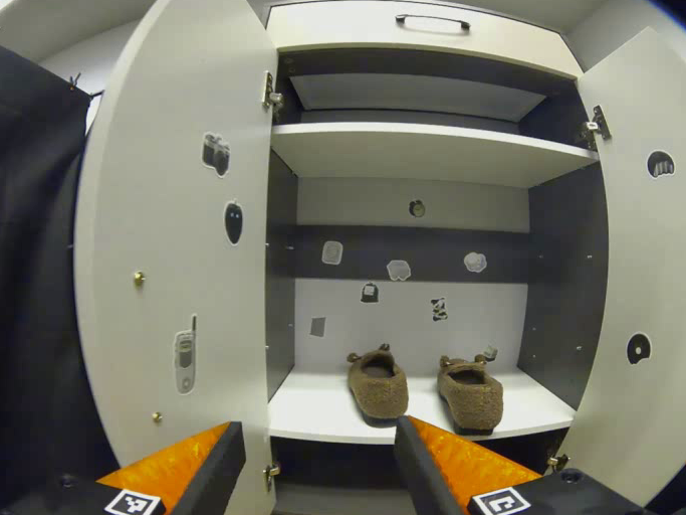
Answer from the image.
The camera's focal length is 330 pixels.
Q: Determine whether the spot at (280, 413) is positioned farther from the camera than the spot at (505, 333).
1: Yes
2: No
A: 2
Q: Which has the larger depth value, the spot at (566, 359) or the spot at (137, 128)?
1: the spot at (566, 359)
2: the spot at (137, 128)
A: 1
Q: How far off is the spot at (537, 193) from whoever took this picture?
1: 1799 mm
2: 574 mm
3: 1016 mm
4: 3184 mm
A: 2
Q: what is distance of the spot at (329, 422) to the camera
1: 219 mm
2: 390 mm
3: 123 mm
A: 2
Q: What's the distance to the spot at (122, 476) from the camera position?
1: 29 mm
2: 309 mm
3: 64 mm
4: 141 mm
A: 3
